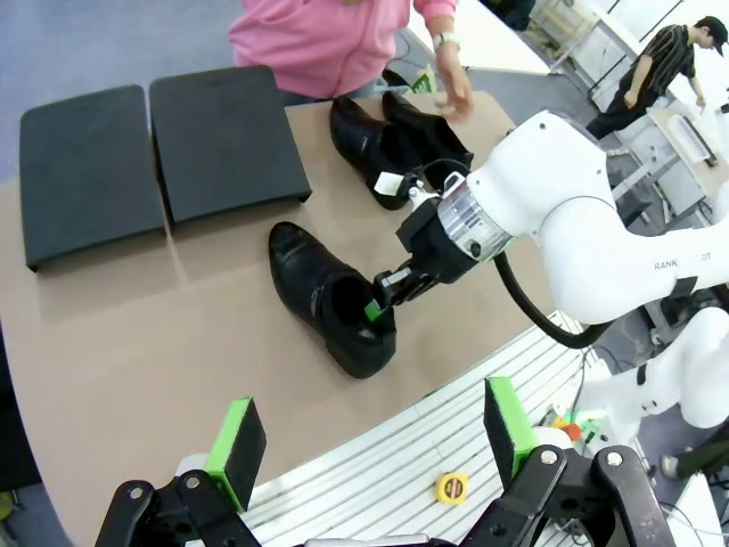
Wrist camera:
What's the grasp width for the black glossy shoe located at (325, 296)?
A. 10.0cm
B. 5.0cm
A
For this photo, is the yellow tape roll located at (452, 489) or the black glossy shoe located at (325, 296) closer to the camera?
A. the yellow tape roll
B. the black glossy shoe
B
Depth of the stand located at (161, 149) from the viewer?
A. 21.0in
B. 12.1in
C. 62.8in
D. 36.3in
A
